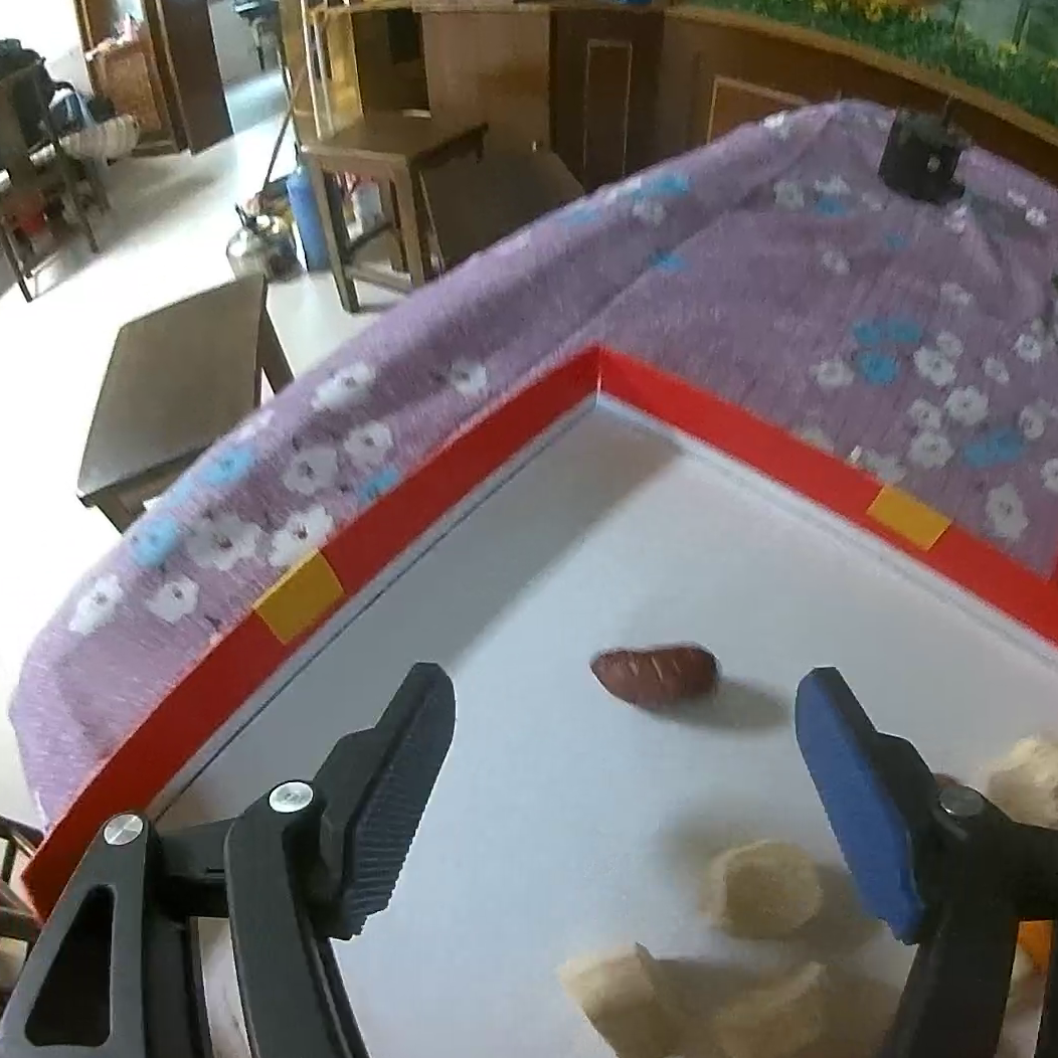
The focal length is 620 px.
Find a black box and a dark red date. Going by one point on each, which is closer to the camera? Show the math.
Black box: pixel (923, 163), depth ≈ 37.3 cm
Dark red date: pixel (656, 675), depth ≈ 15.7 cm
Compare the depths: 15.7 < 37.3
Closer: dark red date
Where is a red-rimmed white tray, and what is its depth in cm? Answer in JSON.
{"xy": [732, 420], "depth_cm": 20.4}
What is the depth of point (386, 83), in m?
1.491
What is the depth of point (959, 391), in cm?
26.2
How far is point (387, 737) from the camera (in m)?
0.088
